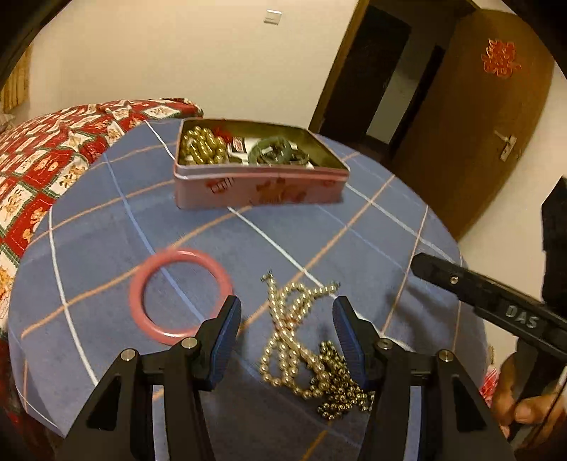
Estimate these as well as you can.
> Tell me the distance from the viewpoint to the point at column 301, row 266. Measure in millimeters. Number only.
192
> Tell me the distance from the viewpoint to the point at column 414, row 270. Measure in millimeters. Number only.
141
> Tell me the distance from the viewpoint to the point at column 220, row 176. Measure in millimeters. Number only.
187
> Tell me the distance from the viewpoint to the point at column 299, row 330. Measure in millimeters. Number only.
150
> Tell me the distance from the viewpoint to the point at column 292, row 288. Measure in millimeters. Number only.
172
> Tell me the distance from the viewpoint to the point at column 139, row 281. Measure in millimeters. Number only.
136
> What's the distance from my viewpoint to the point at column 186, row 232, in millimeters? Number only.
181
